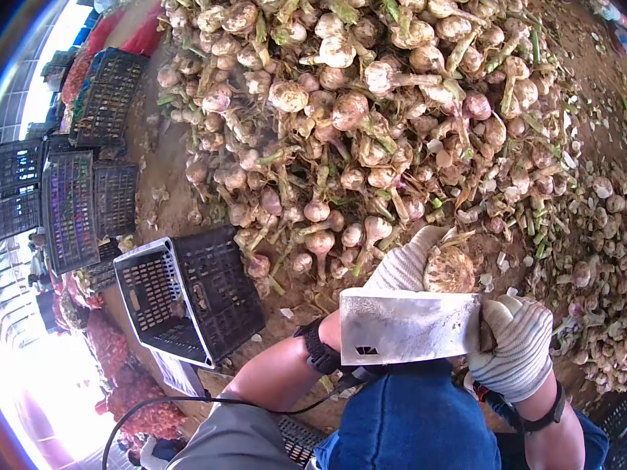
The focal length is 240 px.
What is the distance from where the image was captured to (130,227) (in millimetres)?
800

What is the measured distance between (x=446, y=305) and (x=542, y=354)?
0.13 metres

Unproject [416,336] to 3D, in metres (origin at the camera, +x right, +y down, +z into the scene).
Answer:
(0.073, 0.073, 0.151)

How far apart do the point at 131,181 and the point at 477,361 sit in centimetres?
113.9

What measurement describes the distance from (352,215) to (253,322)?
372mm

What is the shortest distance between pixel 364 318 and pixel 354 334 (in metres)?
0.01

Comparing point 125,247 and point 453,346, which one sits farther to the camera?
point 125,247

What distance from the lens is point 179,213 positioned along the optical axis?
712 millimetres

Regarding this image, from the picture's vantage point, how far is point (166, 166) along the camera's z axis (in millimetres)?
735

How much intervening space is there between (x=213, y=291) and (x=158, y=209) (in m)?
0.49

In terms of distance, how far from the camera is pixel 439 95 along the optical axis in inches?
10.65

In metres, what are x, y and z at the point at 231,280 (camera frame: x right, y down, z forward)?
(-0.205, 0.110, 0.565)

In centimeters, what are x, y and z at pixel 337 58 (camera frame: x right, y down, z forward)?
(2.5, -23.6, 25.5)

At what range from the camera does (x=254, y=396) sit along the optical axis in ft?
0.77

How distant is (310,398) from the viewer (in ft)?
2.05

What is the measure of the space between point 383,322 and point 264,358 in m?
0.18

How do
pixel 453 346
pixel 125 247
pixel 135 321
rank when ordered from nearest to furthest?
1. pixel 453 346
2. pixel 135 321
3. pixel 125 247

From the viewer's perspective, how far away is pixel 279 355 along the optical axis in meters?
0.25

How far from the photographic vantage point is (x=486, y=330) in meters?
0.15

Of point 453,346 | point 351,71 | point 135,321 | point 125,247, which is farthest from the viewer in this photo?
point 125,247

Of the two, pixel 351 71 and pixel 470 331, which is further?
pixel 351 71

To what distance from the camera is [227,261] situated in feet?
1.87
